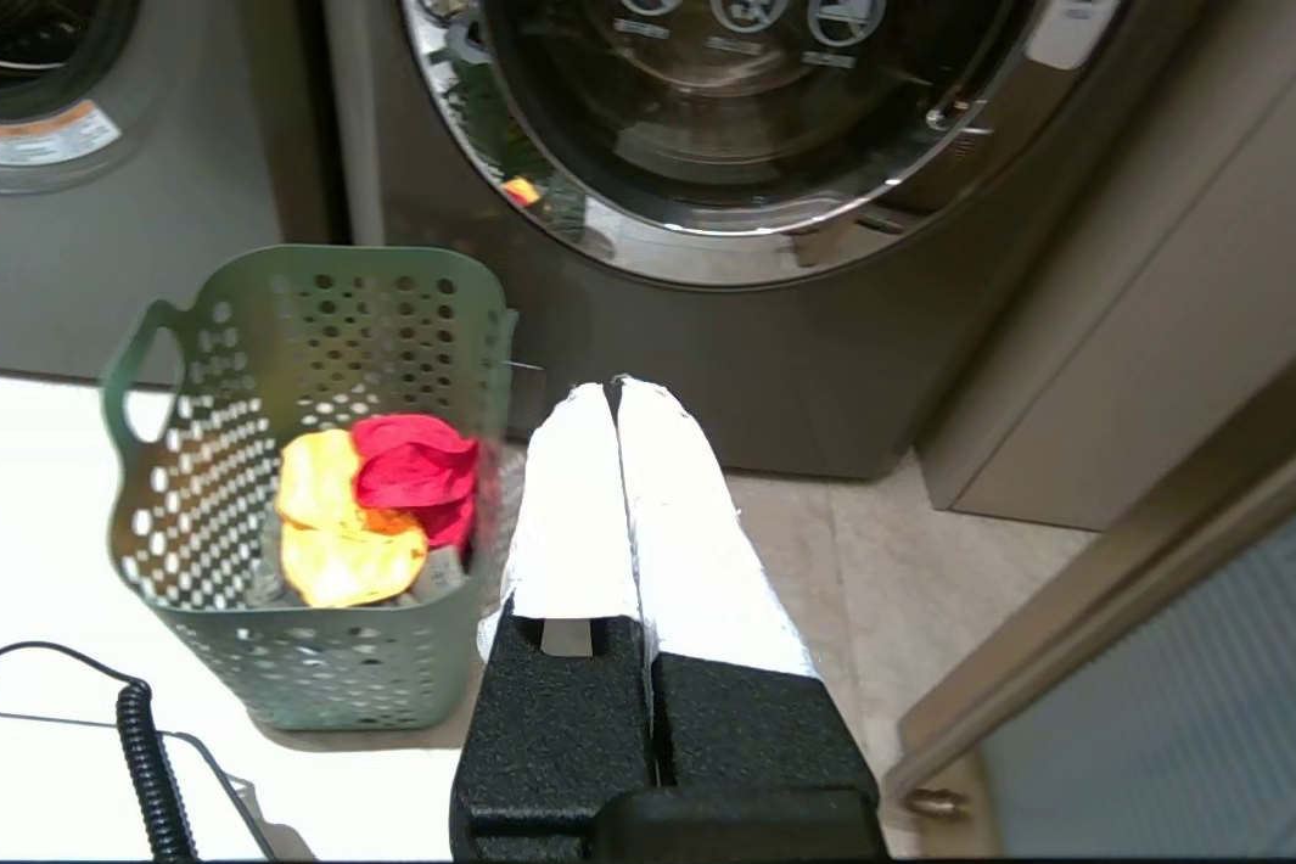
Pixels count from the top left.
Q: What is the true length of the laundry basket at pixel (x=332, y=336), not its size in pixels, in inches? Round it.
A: It measures roughly 17 in.
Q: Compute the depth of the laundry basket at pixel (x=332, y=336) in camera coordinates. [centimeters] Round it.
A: About 80 cm.
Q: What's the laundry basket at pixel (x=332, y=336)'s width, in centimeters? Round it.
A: Around 29 cm across.
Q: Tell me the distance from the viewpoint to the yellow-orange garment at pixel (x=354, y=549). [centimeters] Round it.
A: Its depth is about 74 cm.
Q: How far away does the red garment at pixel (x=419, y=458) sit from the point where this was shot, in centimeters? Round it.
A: Its depth is about 75 cm.
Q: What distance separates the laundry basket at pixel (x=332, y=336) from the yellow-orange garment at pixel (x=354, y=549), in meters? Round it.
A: Close to 0.22 m.
